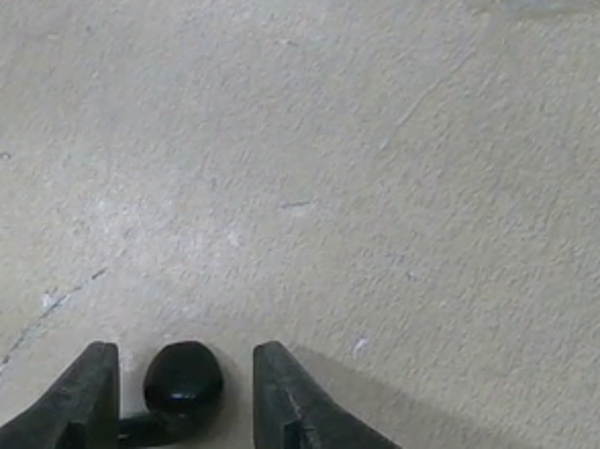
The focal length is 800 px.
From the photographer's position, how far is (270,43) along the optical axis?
6.31 inches

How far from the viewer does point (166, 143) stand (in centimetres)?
16.1

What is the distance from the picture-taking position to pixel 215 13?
6.39 inches

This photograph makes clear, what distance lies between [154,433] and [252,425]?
19mm

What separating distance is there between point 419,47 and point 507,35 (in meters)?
0.02

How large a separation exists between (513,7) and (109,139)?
0.266 feet

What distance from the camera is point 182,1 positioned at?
164mm

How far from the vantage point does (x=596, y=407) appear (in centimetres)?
14.5

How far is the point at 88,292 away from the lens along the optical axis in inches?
6.27

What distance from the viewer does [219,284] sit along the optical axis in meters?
0.16

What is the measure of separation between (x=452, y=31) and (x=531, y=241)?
42 mm

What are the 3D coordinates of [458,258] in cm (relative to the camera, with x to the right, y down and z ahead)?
(2.8, 0.6, 15.1)

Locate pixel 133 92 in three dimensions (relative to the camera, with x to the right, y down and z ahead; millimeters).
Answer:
(-34, -27, 163)

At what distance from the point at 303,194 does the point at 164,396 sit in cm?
4.7

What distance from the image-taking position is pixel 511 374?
148 mm

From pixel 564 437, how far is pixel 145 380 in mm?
76

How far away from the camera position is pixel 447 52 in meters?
0.16

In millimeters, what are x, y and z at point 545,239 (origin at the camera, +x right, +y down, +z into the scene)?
(43, 3, 150)
